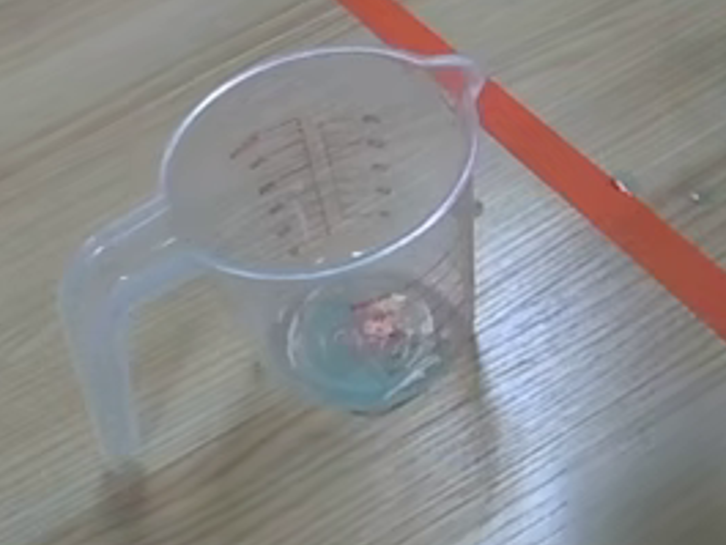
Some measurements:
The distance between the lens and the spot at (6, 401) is 383 mm.
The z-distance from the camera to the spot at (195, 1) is 534 mm.
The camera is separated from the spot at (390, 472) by 339 mm.
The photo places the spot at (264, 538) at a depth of 330 mm.
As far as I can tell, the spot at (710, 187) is 397 mm from the camera.
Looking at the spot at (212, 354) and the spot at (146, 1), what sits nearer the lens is the spot at (212, 354).
